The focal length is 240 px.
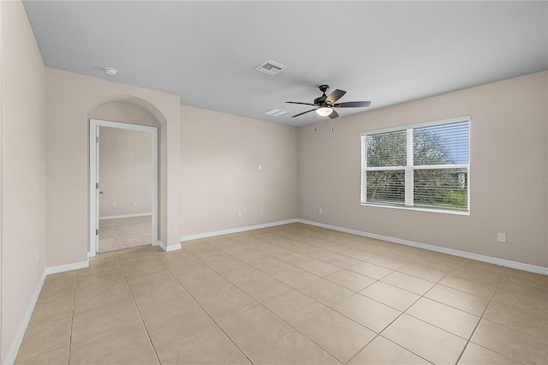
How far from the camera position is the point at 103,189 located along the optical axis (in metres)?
7.27

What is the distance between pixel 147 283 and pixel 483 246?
478 cm

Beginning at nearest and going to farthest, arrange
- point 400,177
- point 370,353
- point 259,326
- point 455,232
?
point 370,353
point 259,326
point 455,232
point 400,177

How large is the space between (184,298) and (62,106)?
2.97m

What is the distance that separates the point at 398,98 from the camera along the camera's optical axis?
169 inches

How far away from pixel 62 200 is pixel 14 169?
1677mm

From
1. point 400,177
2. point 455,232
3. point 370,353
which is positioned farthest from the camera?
point 400,177

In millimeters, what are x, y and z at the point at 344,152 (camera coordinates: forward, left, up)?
(5594, -1628, 681)

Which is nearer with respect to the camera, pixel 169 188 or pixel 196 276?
pixel 196 276

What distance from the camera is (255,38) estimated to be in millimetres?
2484

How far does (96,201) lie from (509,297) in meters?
5.67

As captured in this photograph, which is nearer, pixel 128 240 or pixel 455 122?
pixel 455 122

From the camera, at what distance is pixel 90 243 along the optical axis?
149 inches

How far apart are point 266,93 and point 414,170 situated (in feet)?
10.1

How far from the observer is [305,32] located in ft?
7.80

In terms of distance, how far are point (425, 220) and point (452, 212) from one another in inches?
17.0

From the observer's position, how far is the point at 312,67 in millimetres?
3113

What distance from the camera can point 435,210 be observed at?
4.25 m

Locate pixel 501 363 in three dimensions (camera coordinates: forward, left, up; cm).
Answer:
(166, -155, -124)

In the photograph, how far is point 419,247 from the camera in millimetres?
4359

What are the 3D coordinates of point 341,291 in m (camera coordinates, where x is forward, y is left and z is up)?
(2.70, -0.75, -1.21)

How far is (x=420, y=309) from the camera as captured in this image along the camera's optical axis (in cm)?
234

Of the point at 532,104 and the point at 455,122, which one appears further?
the point at 455,122
